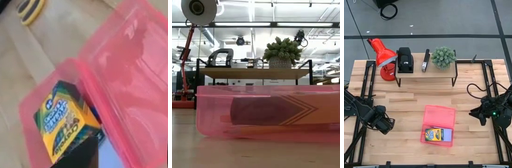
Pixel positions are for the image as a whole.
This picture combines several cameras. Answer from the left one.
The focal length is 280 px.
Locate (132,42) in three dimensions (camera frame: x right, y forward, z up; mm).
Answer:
(70, 402, 59)

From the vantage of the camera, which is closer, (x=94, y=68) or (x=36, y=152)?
(x=36, y=152)

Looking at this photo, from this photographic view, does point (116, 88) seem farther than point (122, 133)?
Yes

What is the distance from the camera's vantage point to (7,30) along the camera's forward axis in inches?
26.61

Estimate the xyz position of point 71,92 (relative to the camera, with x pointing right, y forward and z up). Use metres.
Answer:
(-0.017, 0.382, -0.012)

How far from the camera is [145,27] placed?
1.304 feet

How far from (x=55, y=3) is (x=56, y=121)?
29.9 cm

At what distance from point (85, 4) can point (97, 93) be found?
8.76 inches

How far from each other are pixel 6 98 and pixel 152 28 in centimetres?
31.3

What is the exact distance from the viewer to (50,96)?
0.404 m

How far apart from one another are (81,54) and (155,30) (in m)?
0.124

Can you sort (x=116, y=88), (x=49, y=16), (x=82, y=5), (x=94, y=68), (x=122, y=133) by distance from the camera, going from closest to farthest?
(x=122, y=133), (x=116, y=88), (x=94, y=68), (x=82, y=5), (x=49, y=16)

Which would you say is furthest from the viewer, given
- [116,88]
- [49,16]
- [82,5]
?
[49,16]

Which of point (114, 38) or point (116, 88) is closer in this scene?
point (116, 88)

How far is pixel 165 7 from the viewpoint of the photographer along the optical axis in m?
0.391

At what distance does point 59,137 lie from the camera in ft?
1.182

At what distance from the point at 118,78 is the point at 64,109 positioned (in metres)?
0.086

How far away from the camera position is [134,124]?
339 millimetres

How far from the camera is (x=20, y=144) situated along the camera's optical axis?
0.469 metres

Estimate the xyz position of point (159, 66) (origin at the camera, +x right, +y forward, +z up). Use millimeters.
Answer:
(98, 353, 22)

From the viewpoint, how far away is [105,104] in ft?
1.155

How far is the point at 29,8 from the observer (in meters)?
0.635

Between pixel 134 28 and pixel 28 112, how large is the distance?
210 millimetres
